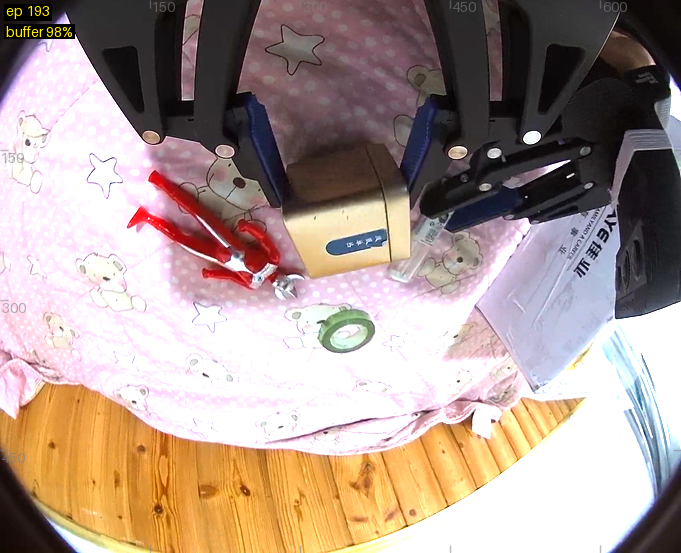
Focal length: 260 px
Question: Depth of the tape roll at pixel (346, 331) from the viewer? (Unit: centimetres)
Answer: About 22.1 cm.

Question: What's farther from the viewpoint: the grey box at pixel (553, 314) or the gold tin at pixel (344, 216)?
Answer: The grey box.

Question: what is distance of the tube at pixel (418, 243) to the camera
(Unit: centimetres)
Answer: About 18.7 cm.

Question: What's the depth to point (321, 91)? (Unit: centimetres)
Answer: About 11.1 cm.

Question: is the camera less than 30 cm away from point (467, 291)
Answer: Yes.

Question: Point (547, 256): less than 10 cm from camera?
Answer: No.

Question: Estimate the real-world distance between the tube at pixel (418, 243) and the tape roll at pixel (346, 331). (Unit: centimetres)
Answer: About 9.5 cm.

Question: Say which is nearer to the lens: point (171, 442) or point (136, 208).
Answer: Point (136, 208).

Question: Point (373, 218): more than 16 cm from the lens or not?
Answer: No.

